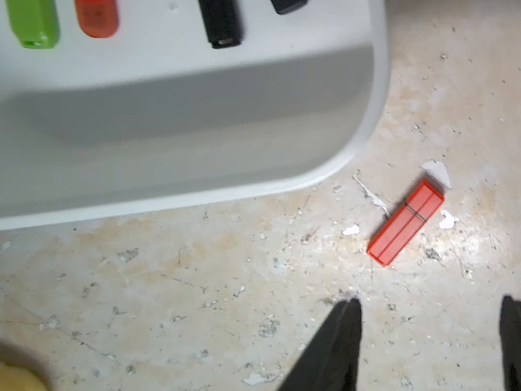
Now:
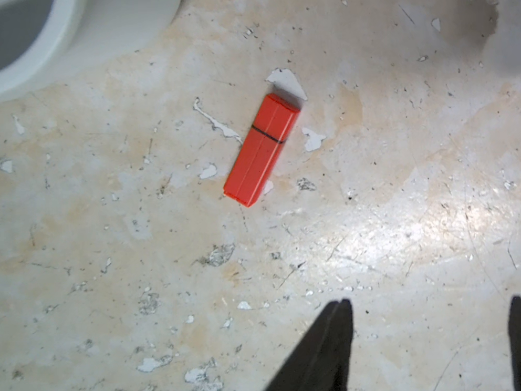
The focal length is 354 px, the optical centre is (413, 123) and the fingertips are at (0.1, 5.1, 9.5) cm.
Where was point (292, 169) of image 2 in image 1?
[424, 240]
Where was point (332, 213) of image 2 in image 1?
[449, 281]
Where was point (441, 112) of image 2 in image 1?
out of view
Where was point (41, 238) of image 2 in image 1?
[187, 259]
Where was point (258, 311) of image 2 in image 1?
[364, 349]
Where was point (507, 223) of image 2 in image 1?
out of view
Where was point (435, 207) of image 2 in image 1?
out of view
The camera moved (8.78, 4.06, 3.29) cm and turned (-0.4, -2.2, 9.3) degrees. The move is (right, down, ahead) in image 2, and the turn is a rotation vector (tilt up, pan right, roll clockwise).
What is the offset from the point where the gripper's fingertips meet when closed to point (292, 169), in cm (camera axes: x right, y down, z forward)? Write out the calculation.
Match in image 1: (424, 240)
Lens distortion: small
Without the rotation = (424, 240) rotated by (0.4, 2.2, -9.3) degrees = (456, 233)
Shift in x = 456 - 292 = 164 px
Pixels from centre = 456 - 413 = 43 px
Depth = (focal length * move right - pixels from centre * move ahead) / shift = (354 * 8.78 - 43 * 3.29) / 164 = (3108.12 - 141.47) / 164 = 2966.65 / 164 = 18.1 cm
Right of the camera: about -6.2 cm
Down from the camera: about 2.2 cm
Offset = (right, down, depth) - fingertips = (-6.2, 2.2, 18.1) - (0.1, 5.1, 9.5) = (-6.3, -2.9, 8.6) cm
Is that point where the fingertips would close? no
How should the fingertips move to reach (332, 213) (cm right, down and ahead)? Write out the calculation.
Match in image 1: (449, 281)
Lens distortion: small
Without the rotation = (449, 281) rotated by (0.4, 2.2, -9.3) degrees = (488, 270)
Shift in x = 488 - 332 = 156 px
Pixels from centre = 488 - 413 = 75 px
Depth = (focal length * move right - pixels from centre * move ahead) / shift = (354 * 8.78 - 75 * 3.29) / 156 = (3108.12 - 246.75) / 156 = 2861.37 / 156 = 18.3 cm
Right of the camera: about -4.2 cm
Down from the camera: about 4.4 cm
Offset = (right, down, depth) - fingertips = (-4.2, 4.4, 18.3) - (0.1, 5.1, 9.5) = (-4.3, -0.7, 8.8) cm
Is that point where the fingertips would close? no
